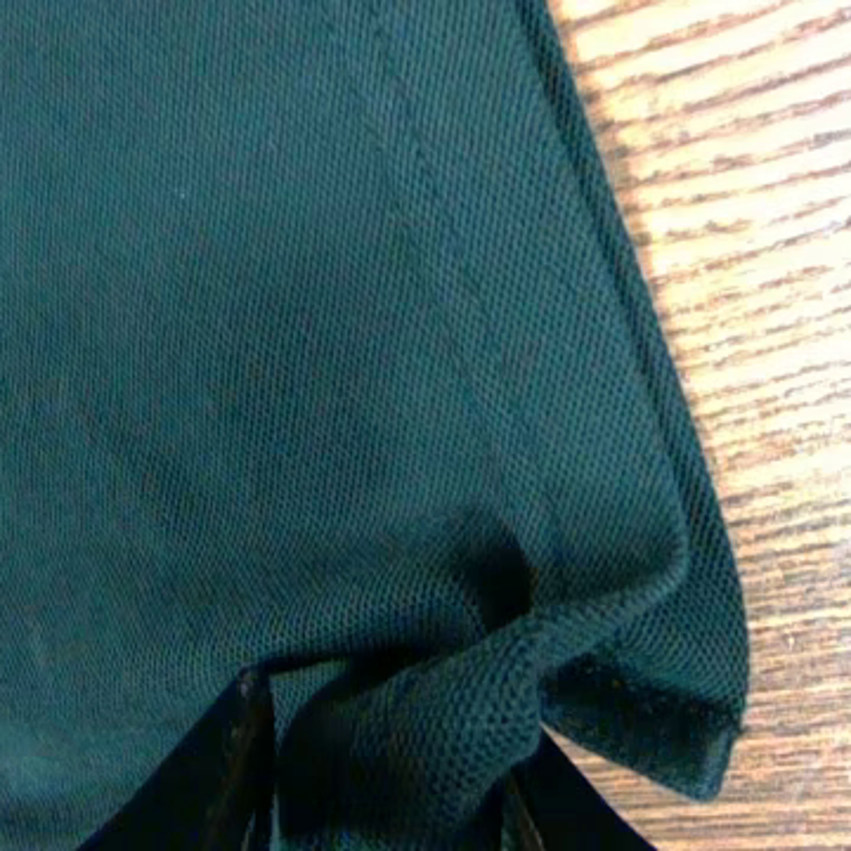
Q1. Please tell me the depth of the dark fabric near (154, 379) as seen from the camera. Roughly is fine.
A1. About 11 centimetres from the camera.

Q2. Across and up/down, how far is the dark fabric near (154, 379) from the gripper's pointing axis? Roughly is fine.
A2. Shift 3 centimetres to the left and 3 centimetres up.

